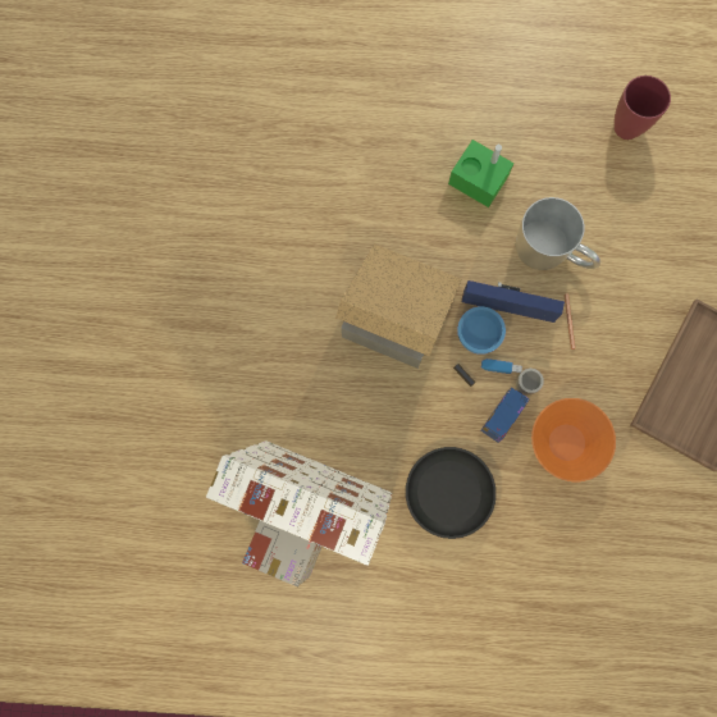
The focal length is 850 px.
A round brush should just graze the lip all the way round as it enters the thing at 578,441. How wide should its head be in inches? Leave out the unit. 3.8
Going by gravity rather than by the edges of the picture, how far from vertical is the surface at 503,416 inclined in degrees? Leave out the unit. 89
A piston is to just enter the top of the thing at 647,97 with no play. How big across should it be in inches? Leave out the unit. 2.2
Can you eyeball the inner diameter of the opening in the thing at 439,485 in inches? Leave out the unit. 4.0
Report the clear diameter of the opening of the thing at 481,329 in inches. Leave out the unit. 2.0
